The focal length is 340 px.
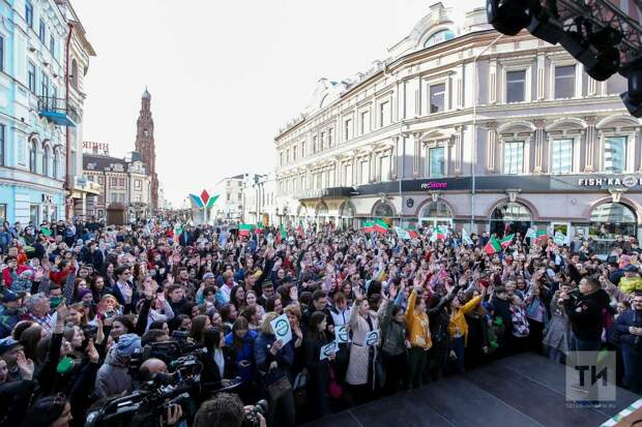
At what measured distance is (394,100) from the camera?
1094 inches

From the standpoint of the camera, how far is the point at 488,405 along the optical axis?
495cm

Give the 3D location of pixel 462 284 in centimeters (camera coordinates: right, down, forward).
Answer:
(289, 146, 694)

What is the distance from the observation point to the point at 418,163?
1022 inches

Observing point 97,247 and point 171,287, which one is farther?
point 97,247

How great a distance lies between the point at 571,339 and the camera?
6125mm

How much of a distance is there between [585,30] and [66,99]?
32.7m

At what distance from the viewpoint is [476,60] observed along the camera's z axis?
22781mm

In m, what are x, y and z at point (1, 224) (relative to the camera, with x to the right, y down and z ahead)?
(-15.36, 0.55, 16.33)

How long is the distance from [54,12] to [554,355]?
106ft

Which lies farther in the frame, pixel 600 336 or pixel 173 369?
pixel 600 336

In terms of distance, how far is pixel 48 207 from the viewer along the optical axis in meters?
23.0

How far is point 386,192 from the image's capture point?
27.8 metres

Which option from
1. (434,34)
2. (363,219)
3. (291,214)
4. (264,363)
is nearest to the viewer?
(264,363)

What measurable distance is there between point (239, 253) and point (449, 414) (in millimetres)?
10082

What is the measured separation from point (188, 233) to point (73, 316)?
44.5 feet

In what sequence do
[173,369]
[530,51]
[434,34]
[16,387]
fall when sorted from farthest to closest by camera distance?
[434,34]
[530,51]
[173,369]
[16,387]

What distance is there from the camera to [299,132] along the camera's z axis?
4447 cm

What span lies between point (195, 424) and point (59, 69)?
105 ft

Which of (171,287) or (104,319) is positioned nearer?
(104,319)

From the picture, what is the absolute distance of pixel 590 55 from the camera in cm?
601

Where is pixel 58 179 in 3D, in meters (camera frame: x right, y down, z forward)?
(-19.70, -2.56, 25.48)

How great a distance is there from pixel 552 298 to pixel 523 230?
16822 mm
